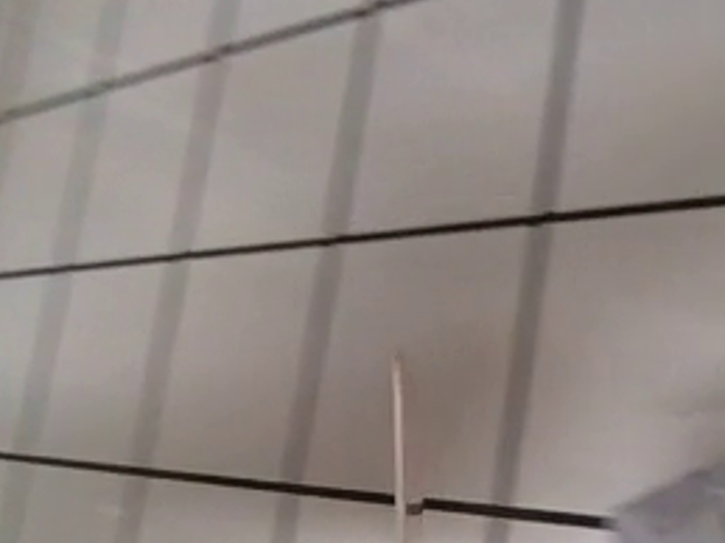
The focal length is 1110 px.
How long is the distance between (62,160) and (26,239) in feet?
0.16

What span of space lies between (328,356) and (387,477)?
0.06m

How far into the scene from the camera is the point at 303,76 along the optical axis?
49.3 centimetres

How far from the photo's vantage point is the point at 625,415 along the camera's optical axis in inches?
13.18

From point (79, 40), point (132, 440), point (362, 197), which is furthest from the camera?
point (79, 40)

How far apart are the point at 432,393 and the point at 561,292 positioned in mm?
60

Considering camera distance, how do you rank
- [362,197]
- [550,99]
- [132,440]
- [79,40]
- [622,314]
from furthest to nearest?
1. [79,40]
2. [132,440]
3. [362,197]
4. [550,99]
5. [622,314]

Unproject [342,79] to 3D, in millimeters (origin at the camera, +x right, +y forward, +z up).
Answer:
(-8, 474, 78)

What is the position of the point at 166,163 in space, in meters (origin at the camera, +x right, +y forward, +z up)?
(-0.094, 0.546, 0.051)

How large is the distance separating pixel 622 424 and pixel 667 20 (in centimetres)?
13.3

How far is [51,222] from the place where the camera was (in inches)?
23.90

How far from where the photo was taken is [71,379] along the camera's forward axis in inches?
21.73

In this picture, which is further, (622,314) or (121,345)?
(121,345)

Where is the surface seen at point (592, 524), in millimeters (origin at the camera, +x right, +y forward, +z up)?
(70, 332, -78)

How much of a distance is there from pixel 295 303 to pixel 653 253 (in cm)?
16.0

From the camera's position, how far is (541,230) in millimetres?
379

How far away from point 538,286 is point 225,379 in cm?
15.8

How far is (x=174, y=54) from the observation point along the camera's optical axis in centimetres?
56.9

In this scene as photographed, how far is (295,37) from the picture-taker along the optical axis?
1.653 feet

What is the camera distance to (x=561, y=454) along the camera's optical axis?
346mm

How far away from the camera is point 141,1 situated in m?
0.60

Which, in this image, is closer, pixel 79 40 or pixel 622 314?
pixel 622 314
